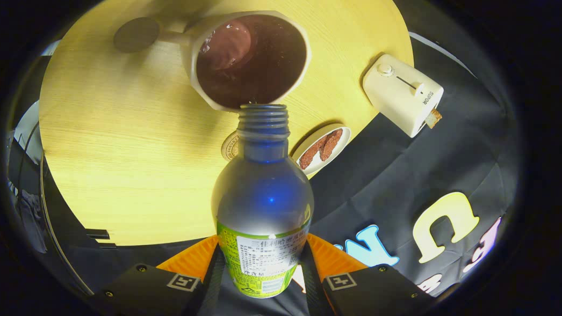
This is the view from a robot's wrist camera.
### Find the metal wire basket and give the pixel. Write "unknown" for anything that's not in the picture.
unknown

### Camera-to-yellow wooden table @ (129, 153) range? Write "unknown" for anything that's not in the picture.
17.9 cm

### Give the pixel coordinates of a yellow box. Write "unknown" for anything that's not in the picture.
unknown

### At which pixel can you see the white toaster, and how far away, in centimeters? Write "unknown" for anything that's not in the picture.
(402, 94), 27.1 cm

